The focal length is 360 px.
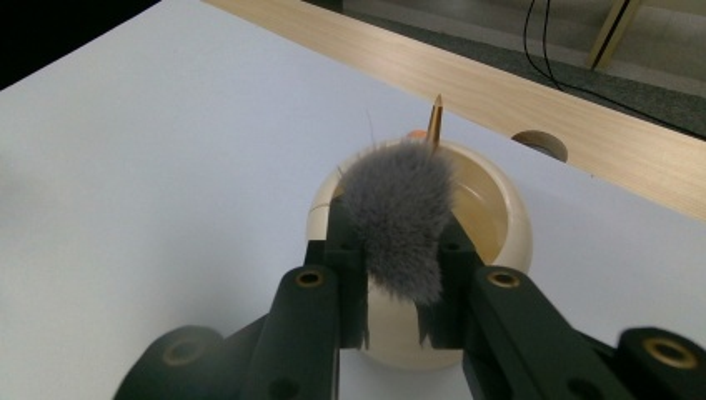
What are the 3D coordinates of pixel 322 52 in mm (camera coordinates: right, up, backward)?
(-37, 178, -440)

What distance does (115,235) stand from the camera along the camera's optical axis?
295mm

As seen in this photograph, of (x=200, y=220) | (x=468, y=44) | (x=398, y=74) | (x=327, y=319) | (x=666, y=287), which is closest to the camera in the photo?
(x=327, y=319)

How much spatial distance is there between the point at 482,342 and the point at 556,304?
192 mm

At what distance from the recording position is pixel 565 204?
0.867 ft

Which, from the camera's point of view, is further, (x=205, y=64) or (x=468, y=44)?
(x=468, y=44)

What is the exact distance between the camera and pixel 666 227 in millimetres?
246

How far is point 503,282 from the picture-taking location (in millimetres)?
71

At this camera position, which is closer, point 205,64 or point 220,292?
point 220,292

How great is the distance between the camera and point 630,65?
4.206ft

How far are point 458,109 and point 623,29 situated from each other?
1239 mm

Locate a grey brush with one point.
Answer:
(400,217)

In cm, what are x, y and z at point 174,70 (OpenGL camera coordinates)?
(-20.7, 14.8, -41.7)

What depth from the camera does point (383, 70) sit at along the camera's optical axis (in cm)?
40.8

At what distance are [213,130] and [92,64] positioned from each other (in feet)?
0.76

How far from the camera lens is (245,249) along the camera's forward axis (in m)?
0.27

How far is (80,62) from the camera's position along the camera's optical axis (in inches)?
17.70
